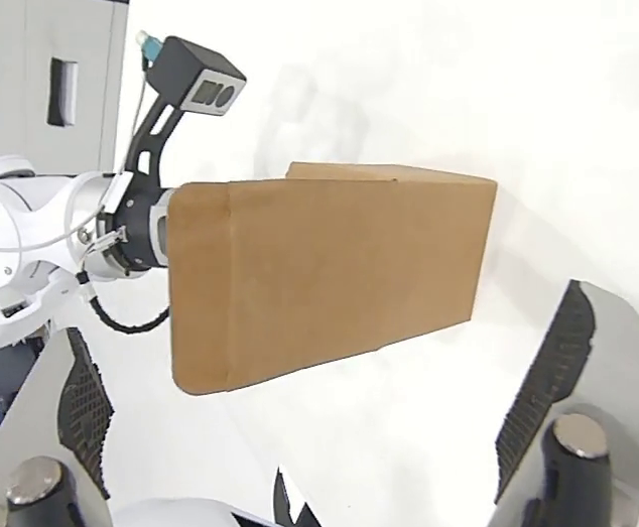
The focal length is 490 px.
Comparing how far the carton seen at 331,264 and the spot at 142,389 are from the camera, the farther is the spot at 142,389.
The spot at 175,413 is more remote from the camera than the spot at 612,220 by 2158 millimetres.
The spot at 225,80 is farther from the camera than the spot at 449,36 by 57 millimetres.
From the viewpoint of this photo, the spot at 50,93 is 870 millimetres away.
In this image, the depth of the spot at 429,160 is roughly 291 millimetres.
